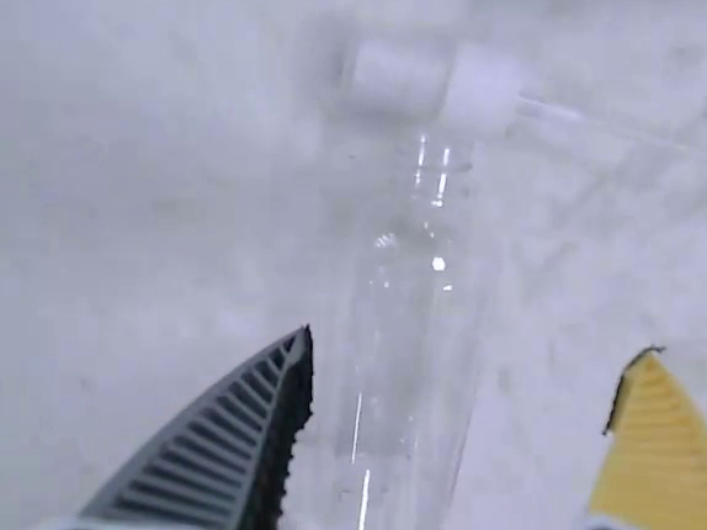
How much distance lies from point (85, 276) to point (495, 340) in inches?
5.05

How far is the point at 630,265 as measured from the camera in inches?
6.55

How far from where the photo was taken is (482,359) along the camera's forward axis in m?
0.178

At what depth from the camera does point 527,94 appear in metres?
0.151

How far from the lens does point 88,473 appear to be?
0.196 m

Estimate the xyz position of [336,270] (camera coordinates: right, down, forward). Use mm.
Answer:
(-5, 2, 169)

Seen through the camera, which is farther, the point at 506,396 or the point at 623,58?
the point at 506,396

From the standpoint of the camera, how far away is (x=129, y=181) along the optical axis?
161mm

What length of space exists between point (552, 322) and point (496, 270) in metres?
0.025

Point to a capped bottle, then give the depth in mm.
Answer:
[410, 321], 174 mm

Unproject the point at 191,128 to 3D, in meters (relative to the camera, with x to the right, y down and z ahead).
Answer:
(-0.045, -0.038, 0.156)

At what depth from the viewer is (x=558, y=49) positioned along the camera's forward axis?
14.8cm

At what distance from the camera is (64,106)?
6.09 inches

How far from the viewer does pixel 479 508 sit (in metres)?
0.197

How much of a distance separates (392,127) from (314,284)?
52 millimetres

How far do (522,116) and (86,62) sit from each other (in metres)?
0.120

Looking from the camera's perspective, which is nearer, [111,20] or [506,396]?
[111,20]
